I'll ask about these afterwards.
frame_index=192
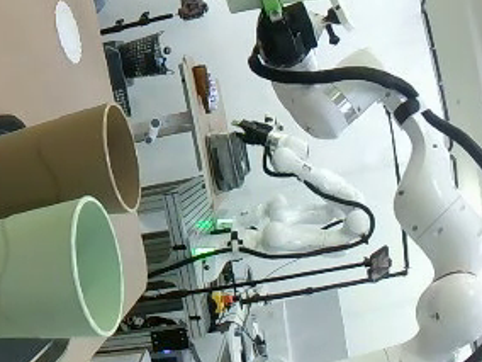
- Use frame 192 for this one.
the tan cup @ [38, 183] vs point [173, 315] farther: Point [173, 315]
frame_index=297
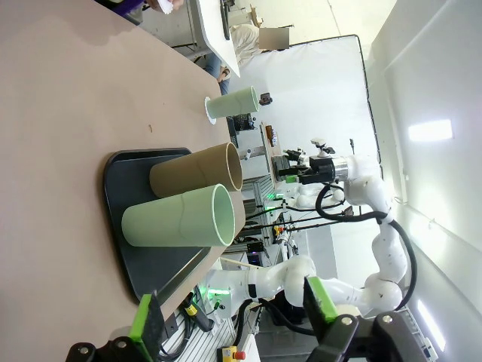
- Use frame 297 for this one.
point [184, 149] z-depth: 0.6 m
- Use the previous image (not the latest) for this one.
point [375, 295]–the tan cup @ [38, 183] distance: 3.2 m
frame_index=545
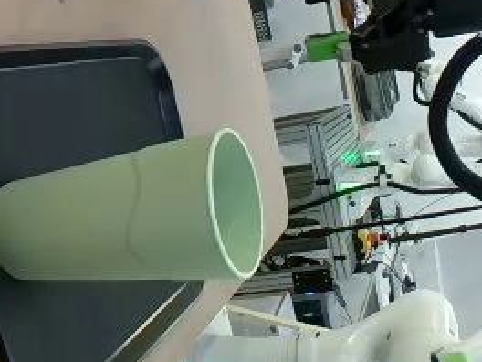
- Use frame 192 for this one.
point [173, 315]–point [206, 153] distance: 0.7 m
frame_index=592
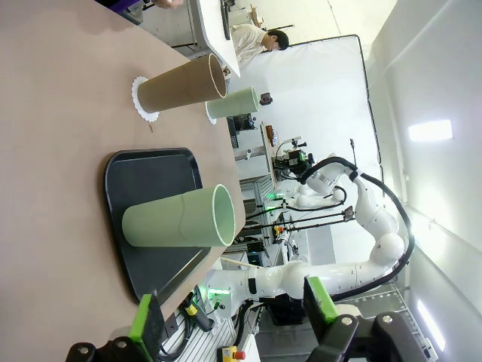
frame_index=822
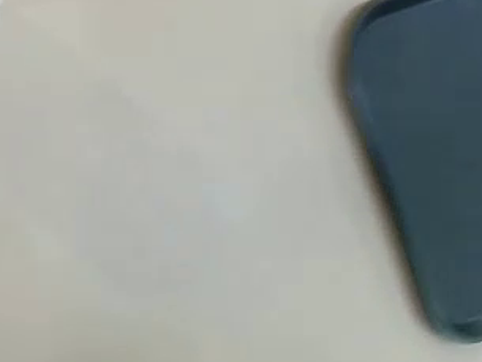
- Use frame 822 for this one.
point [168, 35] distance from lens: 0.3 m
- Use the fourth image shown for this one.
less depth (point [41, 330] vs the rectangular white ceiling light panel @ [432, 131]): Point [41, 330]
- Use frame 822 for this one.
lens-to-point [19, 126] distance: 0.3 m
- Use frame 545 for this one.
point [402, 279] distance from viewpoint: 2.7 m
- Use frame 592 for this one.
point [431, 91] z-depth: 2.4 m
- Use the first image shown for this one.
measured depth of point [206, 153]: 2.2 m
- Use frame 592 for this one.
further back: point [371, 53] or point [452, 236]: Point [371, 53]
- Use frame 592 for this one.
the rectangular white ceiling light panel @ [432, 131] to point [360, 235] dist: 1.6 m
